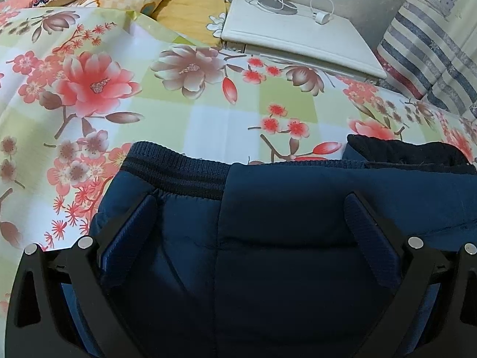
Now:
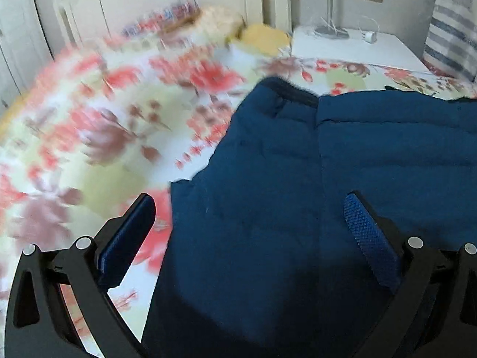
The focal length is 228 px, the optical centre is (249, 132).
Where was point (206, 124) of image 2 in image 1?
[71, 180]
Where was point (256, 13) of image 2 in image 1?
out of view
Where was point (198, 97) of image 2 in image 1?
[66, 125]
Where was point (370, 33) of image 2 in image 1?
[322, 14]
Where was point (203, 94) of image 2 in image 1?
[74, 119]
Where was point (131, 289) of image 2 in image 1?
out of view
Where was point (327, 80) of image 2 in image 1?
[259, 98]
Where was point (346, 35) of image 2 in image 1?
[294, 11]
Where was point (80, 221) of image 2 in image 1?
out of view
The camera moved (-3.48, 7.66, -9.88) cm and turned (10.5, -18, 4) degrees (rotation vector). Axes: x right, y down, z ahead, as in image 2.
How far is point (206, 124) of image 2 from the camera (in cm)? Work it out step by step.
Same point in image 1: (71, 180)
Lens distortion: too large to triangulate
Depth ≈ 24.6 cm
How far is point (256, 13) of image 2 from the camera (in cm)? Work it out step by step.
Same point in image 1: out of view, so can't triangulate
Depth ≈ 93.0 cm
